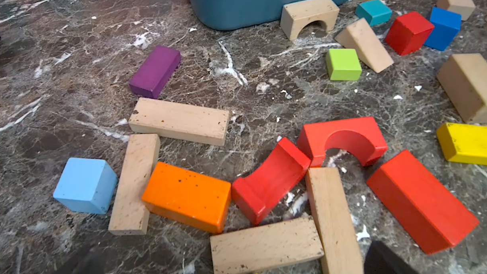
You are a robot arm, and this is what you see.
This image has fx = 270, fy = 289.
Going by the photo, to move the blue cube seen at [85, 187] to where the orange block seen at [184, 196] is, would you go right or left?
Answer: Right.
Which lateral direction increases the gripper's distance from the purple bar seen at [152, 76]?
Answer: Right.
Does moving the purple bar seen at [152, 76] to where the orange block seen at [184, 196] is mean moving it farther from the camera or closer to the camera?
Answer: Closer.
